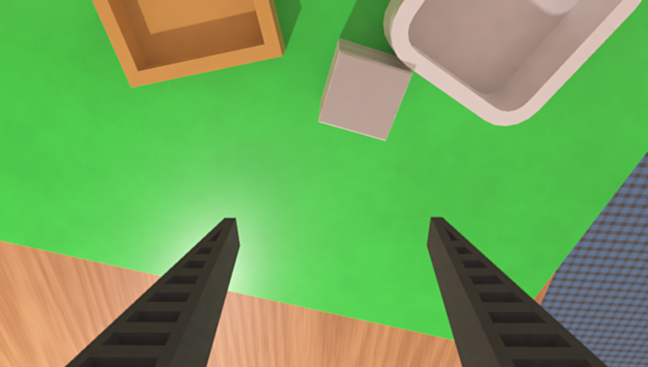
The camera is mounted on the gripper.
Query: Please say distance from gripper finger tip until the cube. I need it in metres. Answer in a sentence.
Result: It measures 0.071 m.
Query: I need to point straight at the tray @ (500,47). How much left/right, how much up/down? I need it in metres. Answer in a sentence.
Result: I'd say 0.089 m right and 0.056 m up.
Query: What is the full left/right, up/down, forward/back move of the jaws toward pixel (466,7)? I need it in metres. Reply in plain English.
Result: 0.067 m right, 0.076 m up and 0.088 m forward from the fingertips.
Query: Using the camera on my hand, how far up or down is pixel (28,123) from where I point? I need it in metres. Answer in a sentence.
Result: Jog 0.010 m up.
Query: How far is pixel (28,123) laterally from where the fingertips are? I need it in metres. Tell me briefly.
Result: Maybe 0.186 m left.
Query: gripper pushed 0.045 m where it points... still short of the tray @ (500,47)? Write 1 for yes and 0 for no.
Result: 1
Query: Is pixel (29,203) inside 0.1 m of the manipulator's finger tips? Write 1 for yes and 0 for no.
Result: 0
